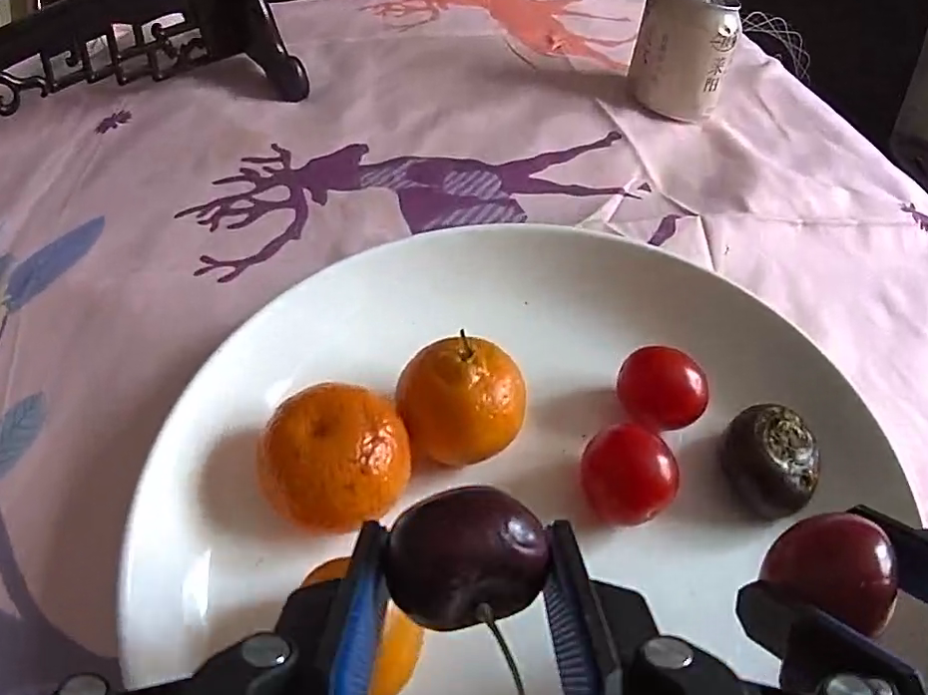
What width must the gripper clear to close on the dark cherry at (469, 568)? (Unit: centimetres) Answer: ~3 centimeters.
Between the dark wrinkled passion fruit at (770, 459) and the pink tablecloth at (464, 148), which is further from where the shot was taken? Answer: The pink tablecloth.
Which is nearer to the camera, would you say: the dark cherry at (469, 568) or the white plate at (754, 350)? Answer: The dark cherry.
From where this photo was taken, how far away is the drink can at (686, 48)? (Unit: centimetres) Answer: ~32 centimeters.
